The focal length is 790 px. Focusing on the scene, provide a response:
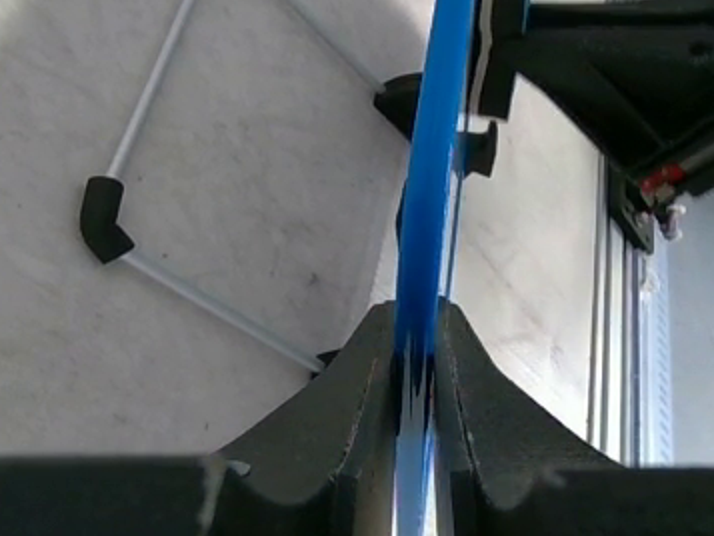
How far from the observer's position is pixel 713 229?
84.9cm

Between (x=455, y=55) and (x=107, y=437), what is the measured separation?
0.516ft

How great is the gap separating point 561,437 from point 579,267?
0.461 metres

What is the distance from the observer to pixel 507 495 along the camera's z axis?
44 millimetres

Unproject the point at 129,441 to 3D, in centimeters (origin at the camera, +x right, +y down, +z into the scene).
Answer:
(-6.4, 4.9, 23.1)

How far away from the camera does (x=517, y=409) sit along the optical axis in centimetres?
9.2

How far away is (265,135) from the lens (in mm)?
307

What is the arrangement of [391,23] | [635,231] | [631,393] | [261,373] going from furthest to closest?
[635,231]
[631,393]
[391,23]
[261,373]

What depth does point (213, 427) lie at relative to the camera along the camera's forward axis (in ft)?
0.836

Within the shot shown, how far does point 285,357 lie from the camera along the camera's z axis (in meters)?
0.287

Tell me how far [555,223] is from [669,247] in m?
0.240

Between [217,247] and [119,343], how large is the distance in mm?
53

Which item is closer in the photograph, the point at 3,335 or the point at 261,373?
the point at 3,335

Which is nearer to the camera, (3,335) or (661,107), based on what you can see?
(3,335)

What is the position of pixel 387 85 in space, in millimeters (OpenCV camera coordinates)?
(15, -89, 381)

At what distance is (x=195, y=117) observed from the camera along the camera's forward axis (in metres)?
0.279

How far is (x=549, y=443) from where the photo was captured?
82 millimetres
